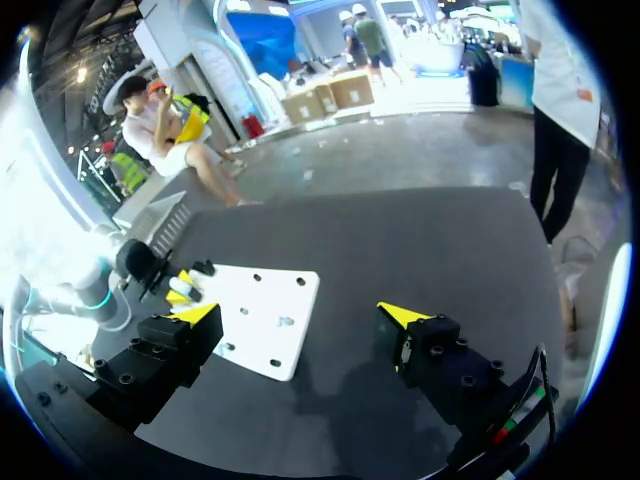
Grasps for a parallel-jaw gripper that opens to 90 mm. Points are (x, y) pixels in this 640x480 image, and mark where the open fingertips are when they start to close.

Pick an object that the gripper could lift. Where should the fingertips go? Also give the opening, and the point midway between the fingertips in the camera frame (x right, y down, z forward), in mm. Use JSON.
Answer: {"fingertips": [[201, 282], [214, 259]], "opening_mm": 56, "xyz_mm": [-198, 75, 385]}

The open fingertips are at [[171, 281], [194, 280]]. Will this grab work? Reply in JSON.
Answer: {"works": false, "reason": "slips"}

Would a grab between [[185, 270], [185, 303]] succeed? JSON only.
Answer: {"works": true}

